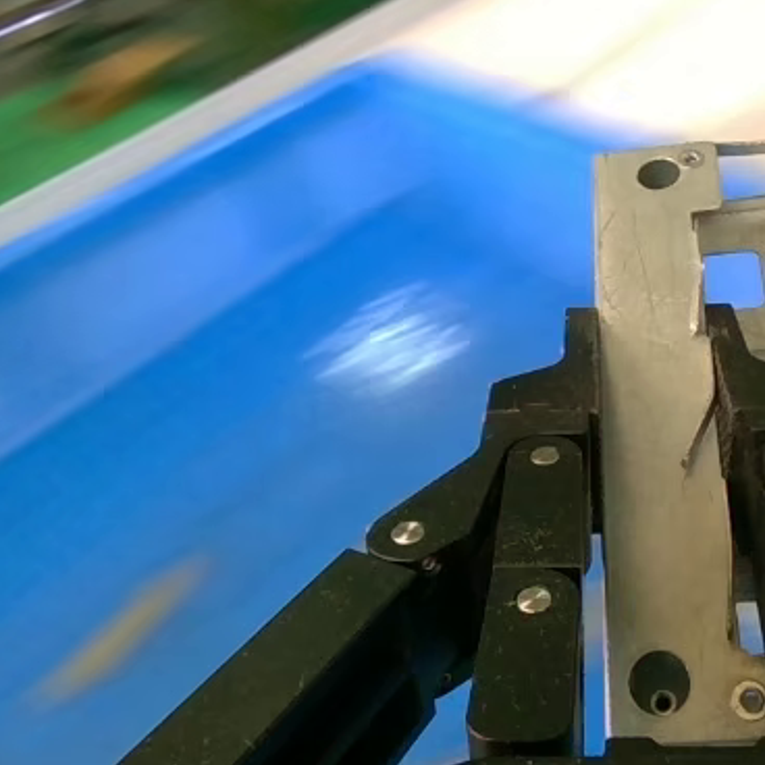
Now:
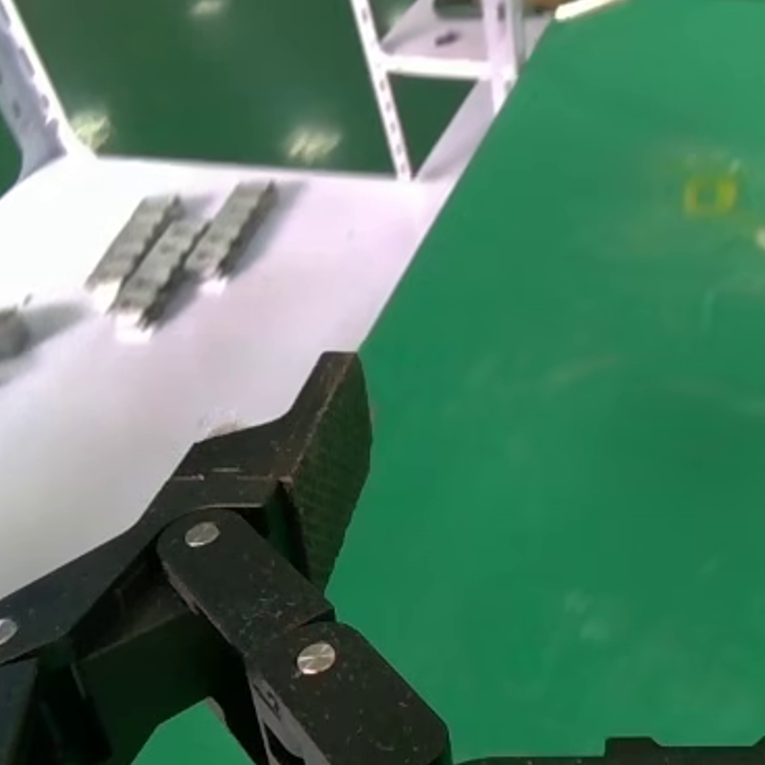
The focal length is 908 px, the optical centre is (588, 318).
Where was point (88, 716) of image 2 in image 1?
on the gripper
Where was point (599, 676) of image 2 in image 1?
out of view
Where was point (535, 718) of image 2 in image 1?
out of view
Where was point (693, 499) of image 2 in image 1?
out of view
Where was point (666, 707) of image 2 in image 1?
out of view
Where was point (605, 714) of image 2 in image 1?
out of view
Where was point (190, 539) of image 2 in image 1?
on the gripper
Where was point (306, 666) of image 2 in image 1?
on the gripper
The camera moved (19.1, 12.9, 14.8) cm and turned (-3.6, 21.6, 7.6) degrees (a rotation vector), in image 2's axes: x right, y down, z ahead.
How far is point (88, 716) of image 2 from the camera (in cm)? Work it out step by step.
Same point in image 1: it moves with the camera, so can't triangulate
Depth by eye ≈ 9.7 cm
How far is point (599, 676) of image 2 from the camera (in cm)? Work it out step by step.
Same point in image 1: out of view, so can't triangulate
Depth by eye ≈ 33.3 cm
